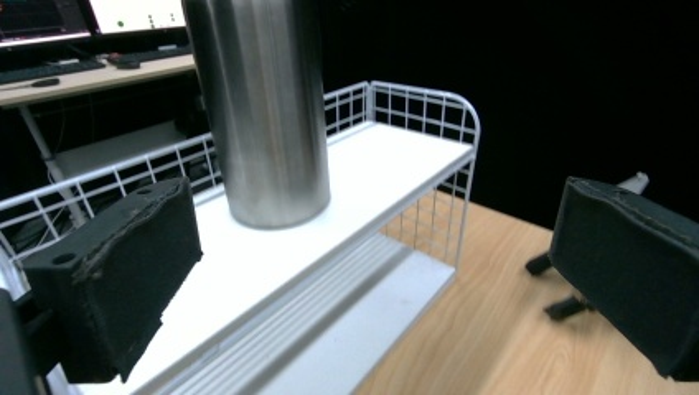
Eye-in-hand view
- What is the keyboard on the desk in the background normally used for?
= Typing on a computer
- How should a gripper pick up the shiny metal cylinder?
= Grip it firmly around its sides and lift it straight up, keeping it upright.
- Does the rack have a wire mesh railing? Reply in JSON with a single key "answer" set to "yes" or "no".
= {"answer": "yes"}
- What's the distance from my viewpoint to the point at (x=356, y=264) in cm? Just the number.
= 51.7
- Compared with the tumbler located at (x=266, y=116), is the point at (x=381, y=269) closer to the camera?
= no
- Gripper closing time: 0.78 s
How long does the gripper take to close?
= 0.78 s
